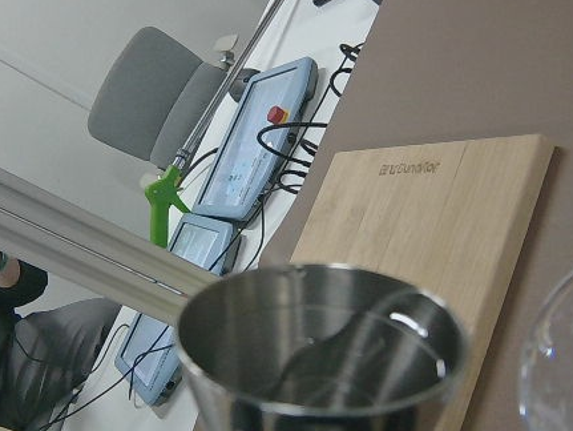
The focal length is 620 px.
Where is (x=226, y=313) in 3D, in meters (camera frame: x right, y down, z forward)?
(-0.027, 0.044, 0.279)

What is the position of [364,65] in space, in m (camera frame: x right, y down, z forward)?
(0.087, -0.167, 0.686)

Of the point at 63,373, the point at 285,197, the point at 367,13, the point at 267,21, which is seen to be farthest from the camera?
the point at 63,373

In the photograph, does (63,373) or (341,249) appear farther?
(63,373)

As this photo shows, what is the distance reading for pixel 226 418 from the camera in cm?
22.4

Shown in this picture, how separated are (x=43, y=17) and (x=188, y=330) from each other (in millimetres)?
2410

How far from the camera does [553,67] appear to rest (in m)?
0.460

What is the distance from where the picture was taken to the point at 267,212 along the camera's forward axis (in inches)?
36.75

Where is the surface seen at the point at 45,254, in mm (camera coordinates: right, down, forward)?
(-207, 34, 523)

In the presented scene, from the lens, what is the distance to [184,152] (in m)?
1.163

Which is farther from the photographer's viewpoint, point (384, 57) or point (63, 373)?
point (63, 373)

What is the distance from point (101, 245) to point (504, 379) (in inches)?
13.52

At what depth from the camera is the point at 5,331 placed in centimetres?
150.8

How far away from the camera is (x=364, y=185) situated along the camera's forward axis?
0.556 meters

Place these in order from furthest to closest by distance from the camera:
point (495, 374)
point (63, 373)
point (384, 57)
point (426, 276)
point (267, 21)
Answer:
point (63, 373) → point (267, 21) → point (384, 57) → point (426, 276) → point (495, 374)

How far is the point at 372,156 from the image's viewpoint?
56.7cm

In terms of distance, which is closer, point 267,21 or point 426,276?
point 426,276

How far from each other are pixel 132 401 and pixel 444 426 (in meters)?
0.759

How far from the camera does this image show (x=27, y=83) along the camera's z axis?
2.310 metres

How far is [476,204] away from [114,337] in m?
0.969

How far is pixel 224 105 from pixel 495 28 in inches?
33.40

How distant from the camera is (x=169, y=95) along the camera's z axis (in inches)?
84.13

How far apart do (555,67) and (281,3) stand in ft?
2.968
